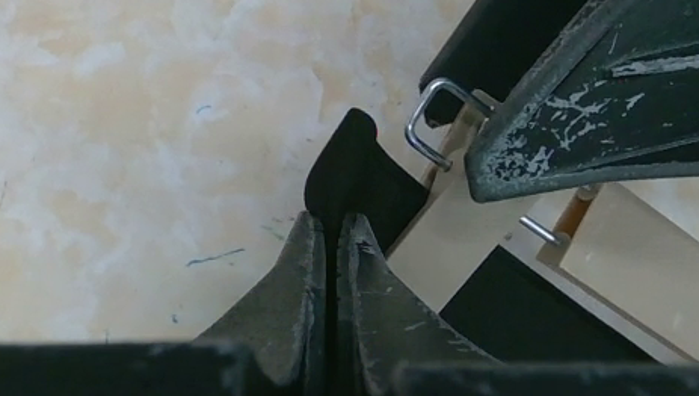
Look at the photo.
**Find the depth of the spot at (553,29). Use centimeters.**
16.1 centimeters

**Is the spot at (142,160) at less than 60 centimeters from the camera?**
yes

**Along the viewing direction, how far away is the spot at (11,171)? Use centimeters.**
28.3 centimeters

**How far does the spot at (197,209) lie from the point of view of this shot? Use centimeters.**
27.7 centimeters

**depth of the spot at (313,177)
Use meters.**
0.150 meters

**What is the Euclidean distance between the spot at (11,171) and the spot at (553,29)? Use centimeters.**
23.7 centimeters

